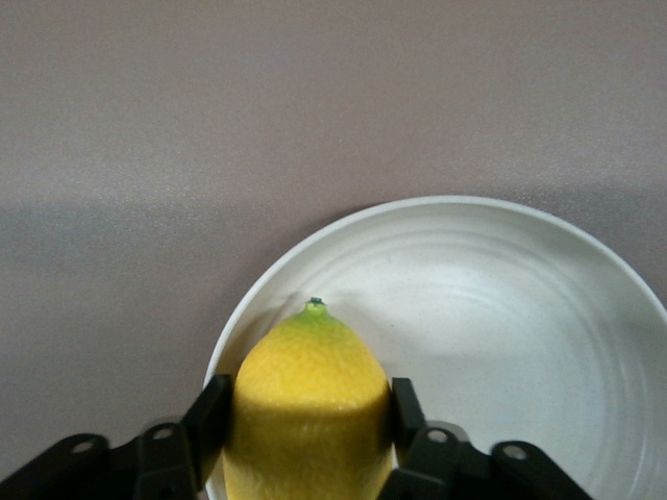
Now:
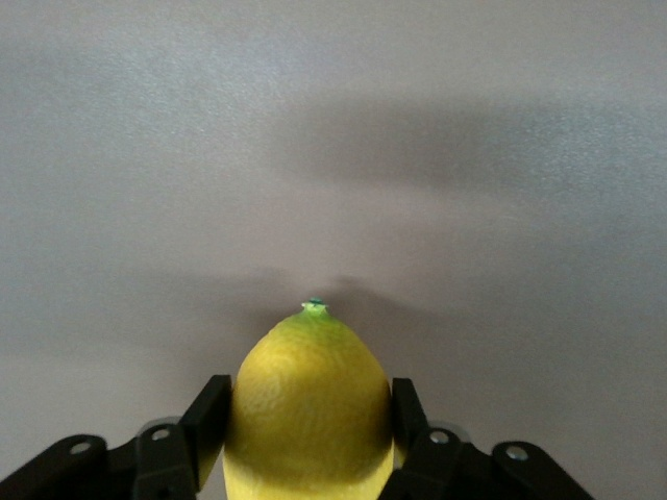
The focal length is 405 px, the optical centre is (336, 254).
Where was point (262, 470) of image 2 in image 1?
moved
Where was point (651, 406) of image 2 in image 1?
[121, 380]
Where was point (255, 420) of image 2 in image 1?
moved
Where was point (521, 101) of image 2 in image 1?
out of view
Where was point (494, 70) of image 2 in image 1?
out of view
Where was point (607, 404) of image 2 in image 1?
[78, 384]
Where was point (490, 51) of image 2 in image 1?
out of view
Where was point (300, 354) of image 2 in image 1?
moved
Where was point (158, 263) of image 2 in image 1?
out of view
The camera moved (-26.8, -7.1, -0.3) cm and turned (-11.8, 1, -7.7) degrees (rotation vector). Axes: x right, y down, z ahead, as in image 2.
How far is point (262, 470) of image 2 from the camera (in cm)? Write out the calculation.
Match in image 1: it moved, so can't triangulate
Depth by eye ≈ 12.5 cm
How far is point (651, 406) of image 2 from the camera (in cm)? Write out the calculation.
Match in image 1: (121, 380)
Lens distortion: small
Without the rotation = (121, 380) rotated by (11.8, -1, 7.7) degrees = (110, 265)
Parallax in x = 110 - 651 = -541 px
Pixels from centre = 110 - 336 = -226 px
Depth = (focal length * move right - pixels from centre * move ahead) / parallax = (405 * (-26.8) - (-226) * (-0.3)) / (-541) = (-10854 - 67.8) / (-541) = -10921.8 / (-541) = 20.2 cm
